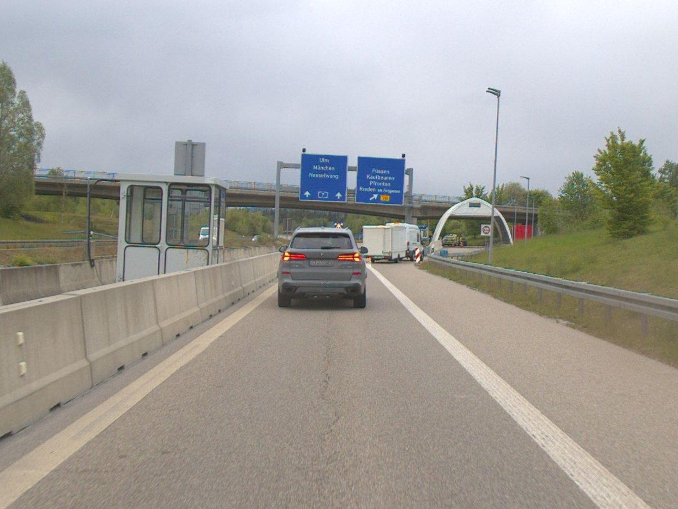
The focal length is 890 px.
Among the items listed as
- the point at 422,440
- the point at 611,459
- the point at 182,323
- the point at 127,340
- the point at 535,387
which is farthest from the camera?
the point at 182,323

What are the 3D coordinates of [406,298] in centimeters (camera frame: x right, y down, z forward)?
(179, 111, 2374)

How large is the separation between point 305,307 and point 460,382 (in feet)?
34.3

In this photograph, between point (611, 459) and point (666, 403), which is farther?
point (666, 403)

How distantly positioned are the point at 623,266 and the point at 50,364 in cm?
2599

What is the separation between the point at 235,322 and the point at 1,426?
9.69 m

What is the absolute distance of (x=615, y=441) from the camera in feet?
22.7

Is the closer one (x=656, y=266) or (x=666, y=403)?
(x=666, y=403)

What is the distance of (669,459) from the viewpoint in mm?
6278

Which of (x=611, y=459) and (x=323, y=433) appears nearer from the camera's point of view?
(x=611, y=459)

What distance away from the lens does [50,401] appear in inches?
304

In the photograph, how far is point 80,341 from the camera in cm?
883

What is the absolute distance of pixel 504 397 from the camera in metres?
8.80

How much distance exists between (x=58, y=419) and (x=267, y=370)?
3.36 meters

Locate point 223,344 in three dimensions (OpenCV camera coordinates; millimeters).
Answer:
(-1672, 1236, 12985)

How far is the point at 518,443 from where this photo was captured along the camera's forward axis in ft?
22.1

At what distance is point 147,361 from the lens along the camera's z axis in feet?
36.5

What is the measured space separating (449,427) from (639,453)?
155 centimetres

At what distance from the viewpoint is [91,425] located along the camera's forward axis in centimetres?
737

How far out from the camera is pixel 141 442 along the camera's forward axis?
676 centimetres

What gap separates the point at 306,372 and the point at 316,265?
868 centimetres

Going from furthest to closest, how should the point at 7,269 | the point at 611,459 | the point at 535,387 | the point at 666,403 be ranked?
the point at 7,269, the point at 535,387, the point at 666,403, the point at 611,459

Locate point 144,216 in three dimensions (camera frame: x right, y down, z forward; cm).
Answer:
(-509, -97, 2360)
